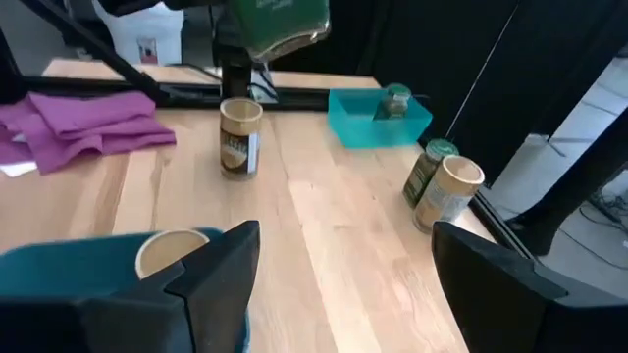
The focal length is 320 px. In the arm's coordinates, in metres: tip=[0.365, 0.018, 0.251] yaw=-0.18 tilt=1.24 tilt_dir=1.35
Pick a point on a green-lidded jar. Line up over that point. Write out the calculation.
Green-lidded jar: at (439, 148)
Where the gripper would land: below the image
Gap right in the image ≈ 0.189 m
Gap up in the image ≈ 0.315 m
Image right, in the arm's axes = (cos(yaw), sin(yaw)) = (cos(-0.18), sin(-0.18)) = (0.984, -0.179)
Image up, in the arm's axes = (-sin(yaw), cos(yaw)) = (0.179, 0.984)
Move = gap right · image right + gap up · image up = 0.189 · (0.984, -0.179) + 0.315 · (0.179, 0.984) = (0.242, 0.276) m
Goal = tip + move = (0.365, 0.018) + (0.242, 0.276) = (0.607, 0.294) m
Distance to move = √(0.242² + 0.276²) = 0.367 m
Lined up before the move (within 0.02 m)? 0.367 ≥ 0.02, so no
